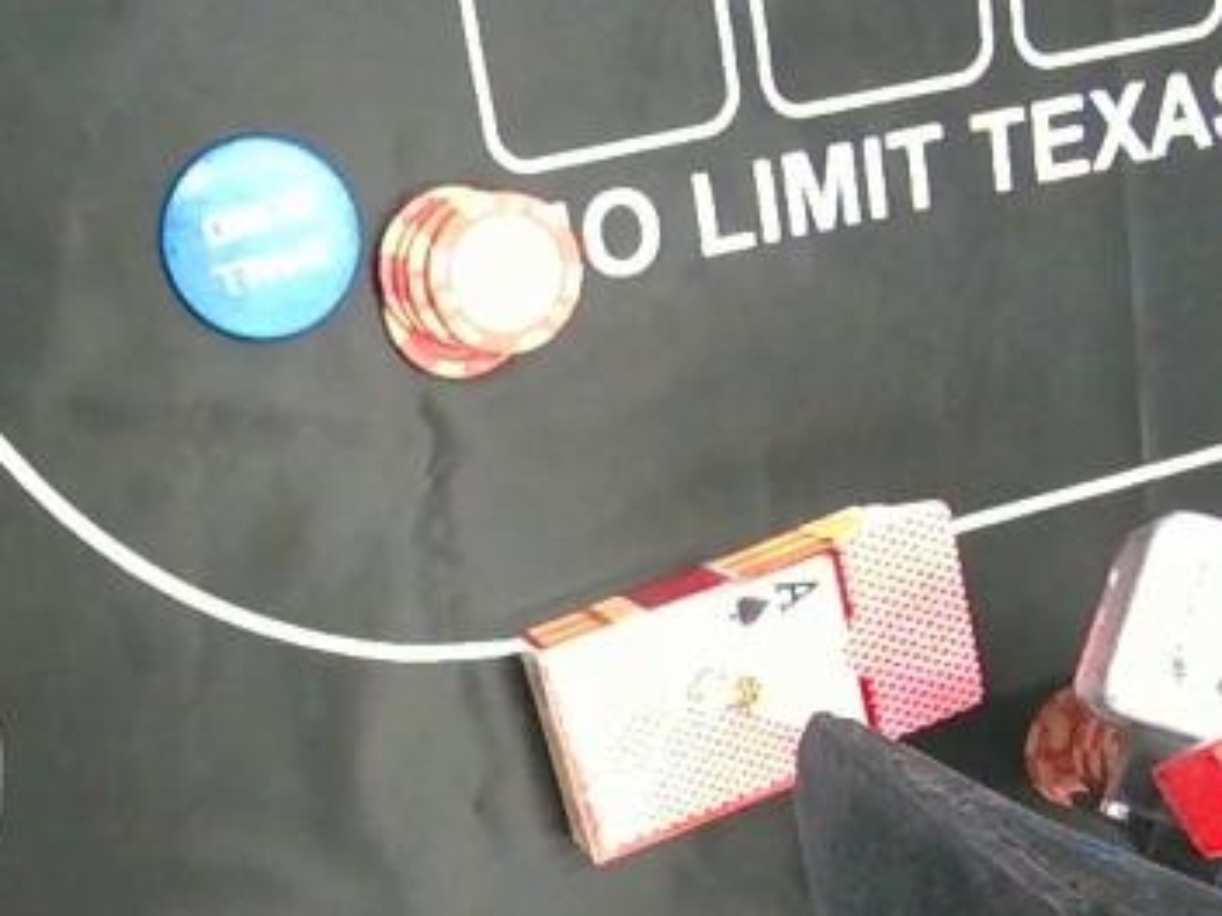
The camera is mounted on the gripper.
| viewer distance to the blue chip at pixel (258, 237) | 335 millimetres |
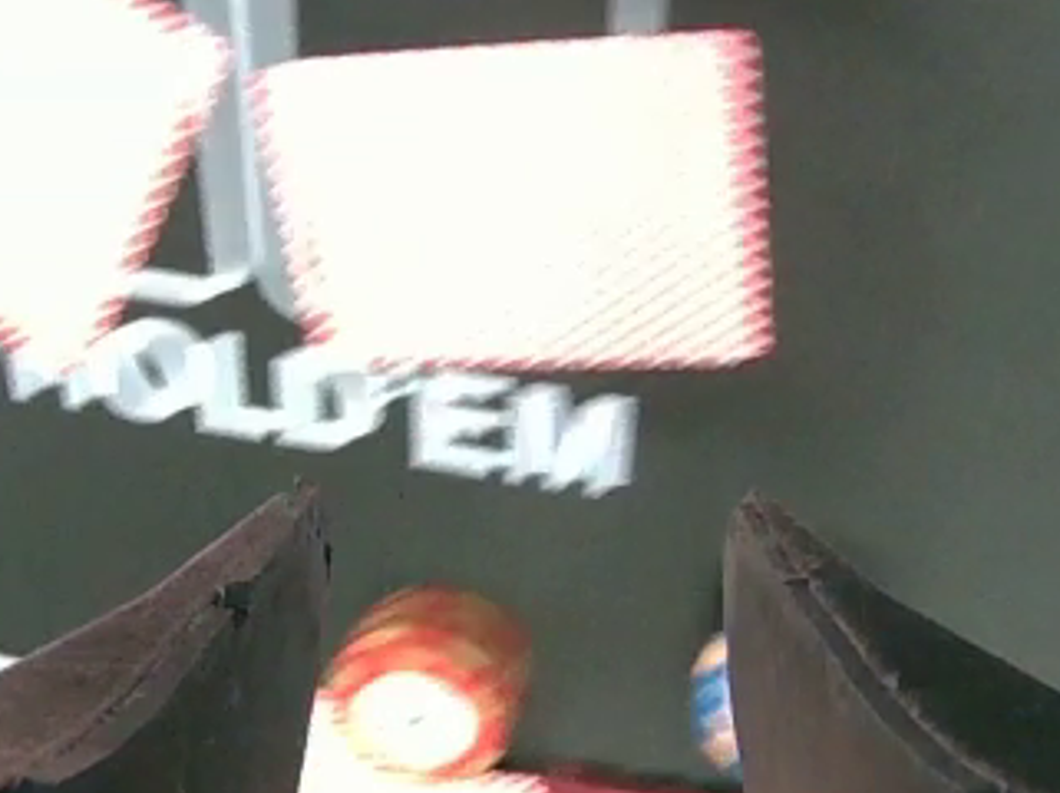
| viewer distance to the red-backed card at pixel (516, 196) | 241 millimetres |
